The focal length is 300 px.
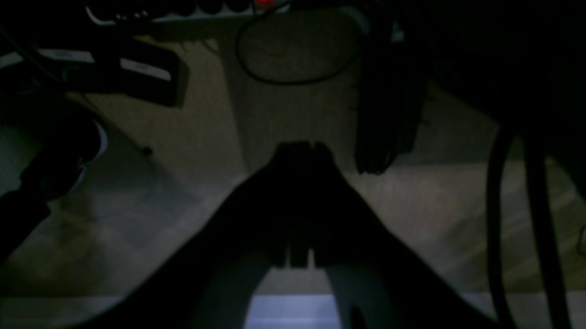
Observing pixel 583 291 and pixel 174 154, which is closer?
pixel 174 154

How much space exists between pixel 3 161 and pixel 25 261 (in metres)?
0.485

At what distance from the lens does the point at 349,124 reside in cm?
67.1

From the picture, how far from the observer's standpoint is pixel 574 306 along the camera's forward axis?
105.9cm

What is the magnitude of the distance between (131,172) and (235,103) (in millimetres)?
354

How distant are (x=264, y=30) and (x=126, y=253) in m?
0.861

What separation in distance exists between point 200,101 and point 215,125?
64mm

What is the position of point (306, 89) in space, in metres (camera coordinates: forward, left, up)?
(0.625, -0.027, 0.156)

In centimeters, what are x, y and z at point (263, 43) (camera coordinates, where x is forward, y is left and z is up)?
(57.2, 5.5, 22.7)

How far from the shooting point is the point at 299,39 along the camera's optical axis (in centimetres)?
56.5

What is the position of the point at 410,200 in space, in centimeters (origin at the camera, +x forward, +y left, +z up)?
(81.5, -32.7, -10.0)

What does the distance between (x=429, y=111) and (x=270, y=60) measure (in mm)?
362

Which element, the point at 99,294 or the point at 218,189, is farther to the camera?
the point at 99,294

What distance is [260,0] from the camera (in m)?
0.441

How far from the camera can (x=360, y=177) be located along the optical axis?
775 mm

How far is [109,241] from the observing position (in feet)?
3.108

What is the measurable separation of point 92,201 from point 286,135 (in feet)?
1.981

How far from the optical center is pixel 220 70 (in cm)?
60.7

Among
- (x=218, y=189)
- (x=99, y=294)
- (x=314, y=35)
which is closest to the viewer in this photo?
(x=314, y=35)

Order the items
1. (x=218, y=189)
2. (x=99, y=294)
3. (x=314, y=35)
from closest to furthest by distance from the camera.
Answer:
(x=314, y=35), (x=218, y=189), (x=99, y=294)

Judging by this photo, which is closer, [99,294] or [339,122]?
[339,122]

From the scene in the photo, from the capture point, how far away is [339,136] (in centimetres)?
68.9

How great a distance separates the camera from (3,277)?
110.6 cm
